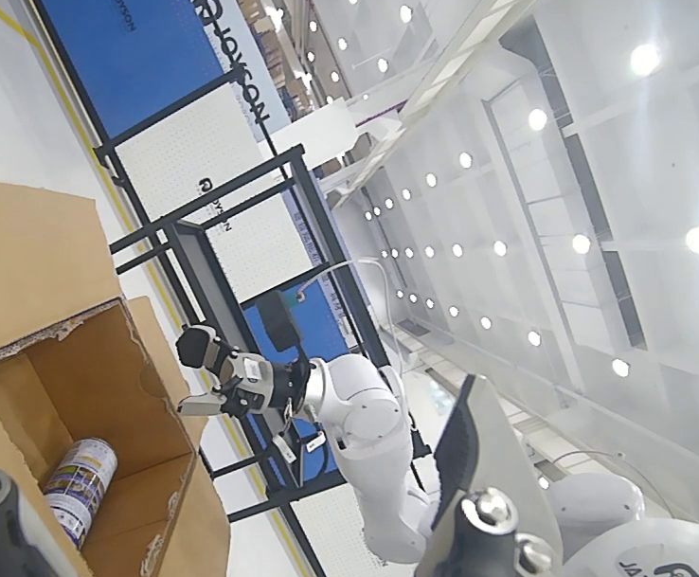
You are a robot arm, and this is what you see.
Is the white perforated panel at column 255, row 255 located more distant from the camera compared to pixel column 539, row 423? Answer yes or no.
No
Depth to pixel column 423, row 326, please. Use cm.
The depth of pixel column 423, row 326 is 692.3 centimeters.
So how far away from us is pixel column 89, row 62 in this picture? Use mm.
The distance from the camera to pixel column 89, row 62 is 2950 millimeters.
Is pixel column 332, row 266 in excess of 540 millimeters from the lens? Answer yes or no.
Yes
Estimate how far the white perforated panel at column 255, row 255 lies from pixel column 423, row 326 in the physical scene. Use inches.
A string stretched from pixel column 423, row 326 to the white perforated panel at column 255, row 255 would measure 163.0 inches.
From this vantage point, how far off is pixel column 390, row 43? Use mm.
The distance from the camera to pixel column 390, row 43 is 5920 millimeters.
